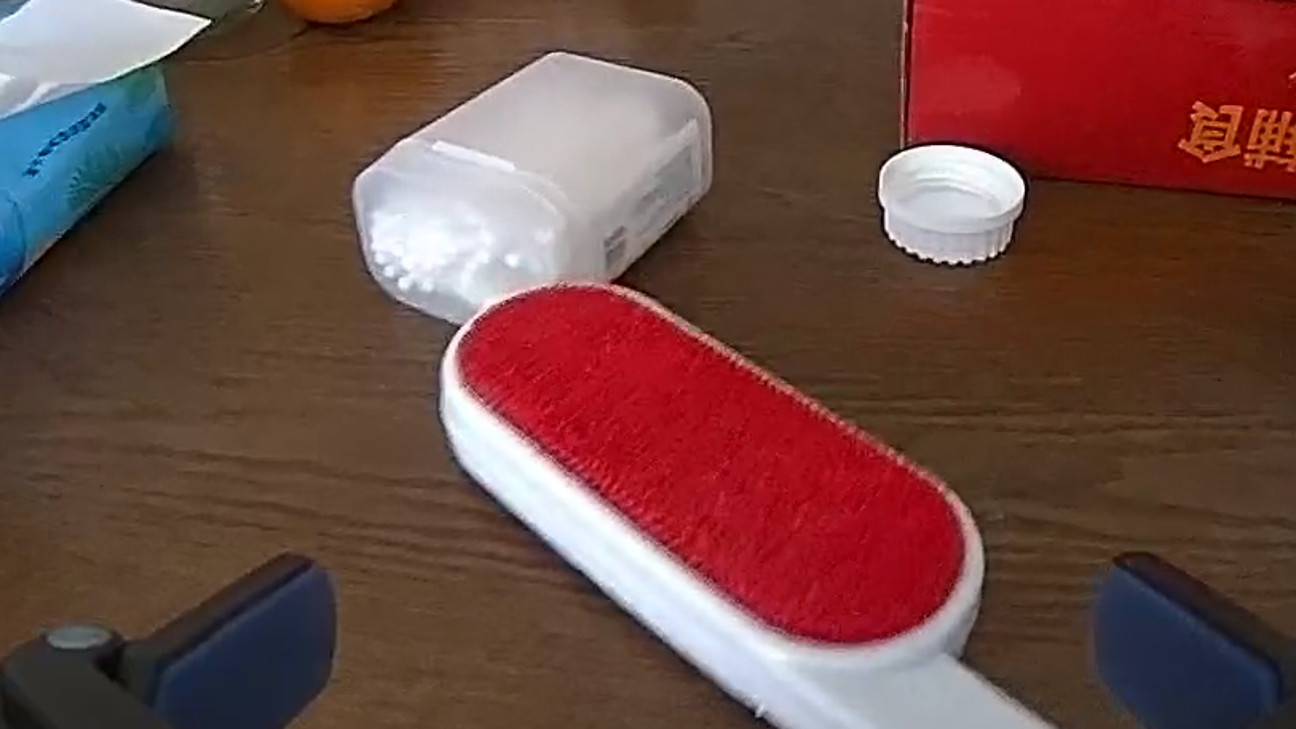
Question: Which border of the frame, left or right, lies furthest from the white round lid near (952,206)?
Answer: left

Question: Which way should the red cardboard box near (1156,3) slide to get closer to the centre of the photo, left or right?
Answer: left

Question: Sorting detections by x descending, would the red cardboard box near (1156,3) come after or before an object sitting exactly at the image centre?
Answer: before

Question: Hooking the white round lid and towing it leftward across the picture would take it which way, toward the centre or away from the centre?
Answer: toward the centre

